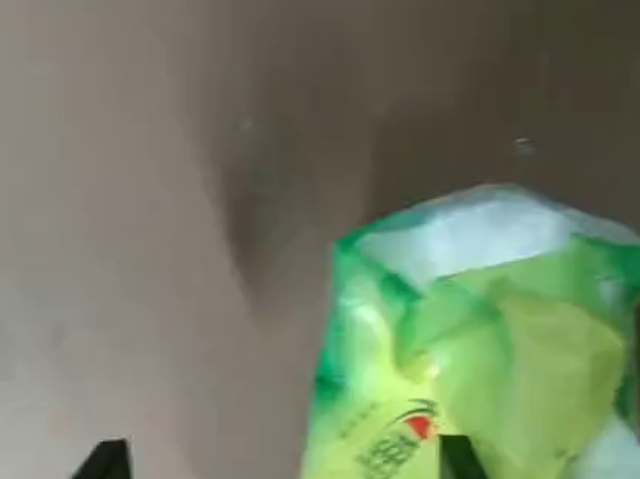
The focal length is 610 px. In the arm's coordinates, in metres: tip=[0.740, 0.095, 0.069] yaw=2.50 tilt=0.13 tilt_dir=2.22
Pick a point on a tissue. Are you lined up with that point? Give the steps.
Tissue: at (485, 386)
Going straight down, the gripper lands at: (279, 371)
Error right in the picture ≈ 0.045 m
Error up in the picture ≈ 0.021 m, ignoring height (the point only appears below the landing spot because of the viewpoint)
Picture right, in the arm's axes = (cos(yaw), sin(yaw)) = (cos(2.50), sin(2.50)) = (-0.801, 0.598)
Picture up, in the arm's axes = (-sin(yaw), cos(yaw)) = (-0.598, -0.801)
Move = error right × picture right + error up × picture up = 0.045 × (-0.801, 0.598) + 0.021 × (-0.598, -0.801) = (-0.049, 0.010) m
Target = tip + move = (0.740, 0.095) + (-0.049, 0.010) = (0.691, 0.105) m
Distance to move = √((-0.049)² + 0.010²) = 0.050 m
Lined up (within 0.02 m)? 0.050 ≥ 0.02, so no
